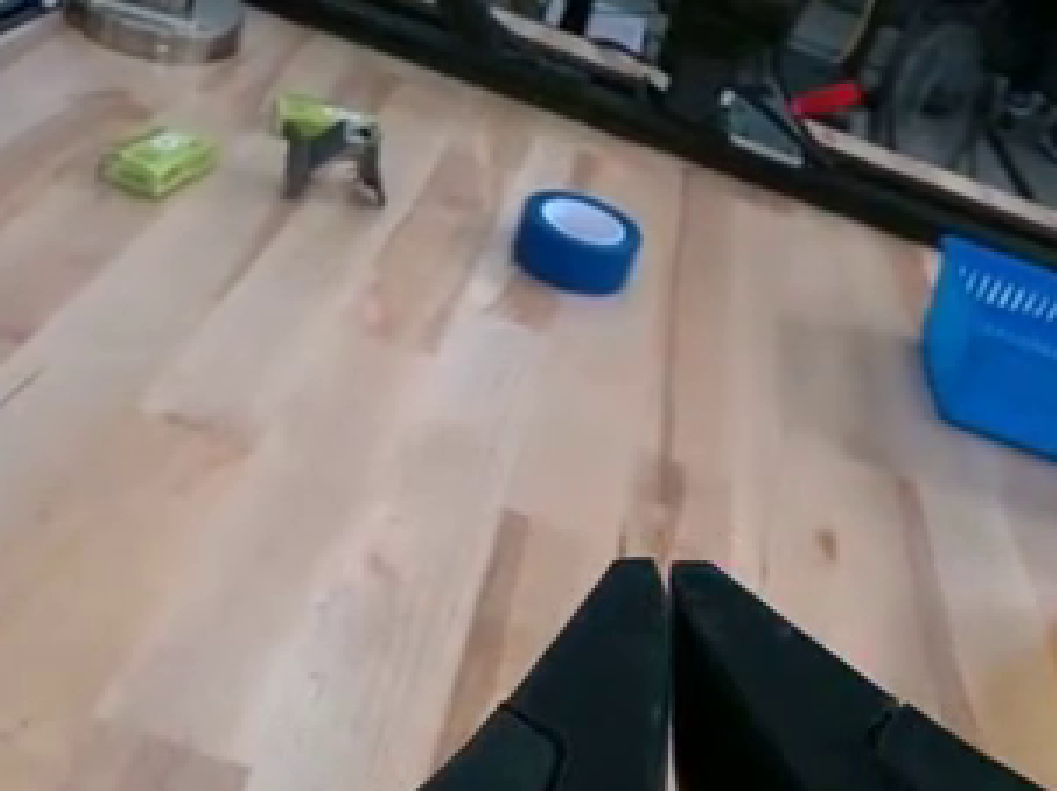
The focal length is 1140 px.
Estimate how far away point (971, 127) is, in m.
3.613
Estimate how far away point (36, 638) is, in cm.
30.0
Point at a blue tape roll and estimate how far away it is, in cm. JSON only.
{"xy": [575, 246], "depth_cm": 54.5}
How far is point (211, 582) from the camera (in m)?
0.335
